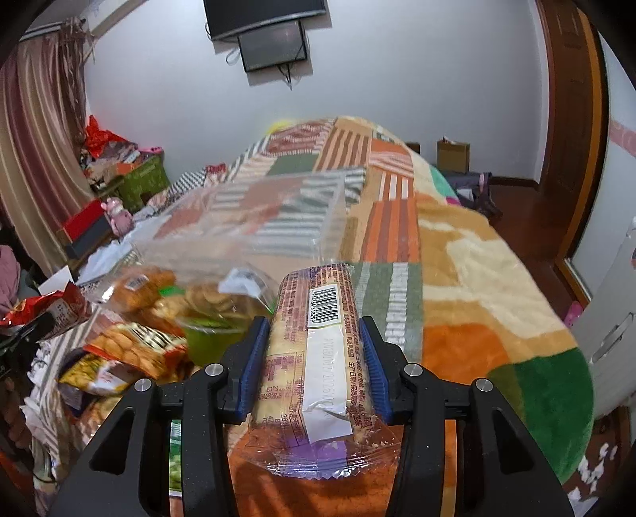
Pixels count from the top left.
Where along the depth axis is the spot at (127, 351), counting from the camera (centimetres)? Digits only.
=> 13.8
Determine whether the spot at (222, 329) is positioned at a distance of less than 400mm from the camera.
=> yes
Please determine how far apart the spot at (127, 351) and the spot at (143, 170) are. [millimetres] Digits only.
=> 1769
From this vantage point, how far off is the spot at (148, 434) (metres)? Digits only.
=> 0.044
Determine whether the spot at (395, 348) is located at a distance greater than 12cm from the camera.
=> no
